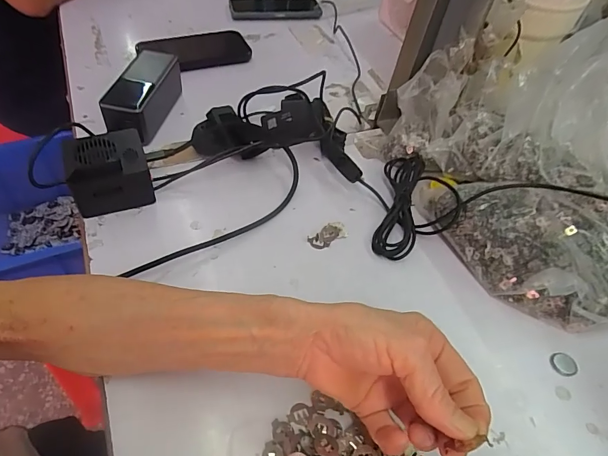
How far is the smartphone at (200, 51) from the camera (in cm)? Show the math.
Edge pixels: (136, 54), (244, 39)
Real size across the line of sight ≈ 16.8 cm
Size in the image = sqrt((244 - 136)^2 + (54 - 39)^2) = 109 px
Focal length ≈ 380 px
Depth = focal length * real size / size in the image = 380 * 16.8 / 109 = 58.6 cm
